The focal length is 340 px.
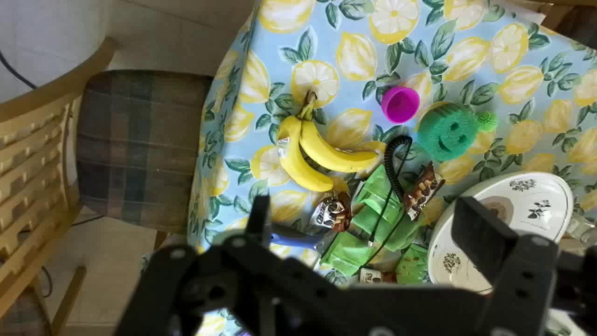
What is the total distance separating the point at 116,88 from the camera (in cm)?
76.4

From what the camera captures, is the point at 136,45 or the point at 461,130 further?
the point at 136,45

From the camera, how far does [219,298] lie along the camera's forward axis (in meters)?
0.115

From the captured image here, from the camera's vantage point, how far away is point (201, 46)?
3.848 feet

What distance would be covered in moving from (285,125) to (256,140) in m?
0.061

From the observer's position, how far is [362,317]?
0.244 feet

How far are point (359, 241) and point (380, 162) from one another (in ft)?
0.559

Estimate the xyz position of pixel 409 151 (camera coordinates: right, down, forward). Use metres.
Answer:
(0.200, -0.031, 0.627)

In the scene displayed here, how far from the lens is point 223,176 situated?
57.2 centimetres

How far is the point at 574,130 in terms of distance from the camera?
0.696 metres

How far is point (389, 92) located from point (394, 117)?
0.041 m

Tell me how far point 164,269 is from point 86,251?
1682 millimetres

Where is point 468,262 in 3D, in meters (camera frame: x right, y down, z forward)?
(0.395, 0.222, 0.804)

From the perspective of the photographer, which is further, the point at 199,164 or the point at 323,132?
the point at 199,164

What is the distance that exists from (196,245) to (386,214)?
1.226ft

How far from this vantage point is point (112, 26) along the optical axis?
1.090 m

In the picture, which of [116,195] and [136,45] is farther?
[136,45]

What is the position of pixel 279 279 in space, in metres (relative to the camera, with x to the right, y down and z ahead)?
(-0.005, 0.029, 0.090)

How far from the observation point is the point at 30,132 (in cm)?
62.1

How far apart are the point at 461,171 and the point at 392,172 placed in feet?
0.544

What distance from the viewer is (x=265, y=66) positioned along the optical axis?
0.499 m

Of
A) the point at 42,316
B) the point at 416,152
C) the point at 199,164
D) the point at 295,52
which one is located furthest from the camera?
the point at 42,316

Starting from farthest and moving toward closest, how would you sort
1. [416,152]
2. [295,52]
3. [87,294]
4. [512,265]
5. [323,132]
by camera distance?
[87,294] > [416,152] > [323,132] > [295,52] > [512,265]
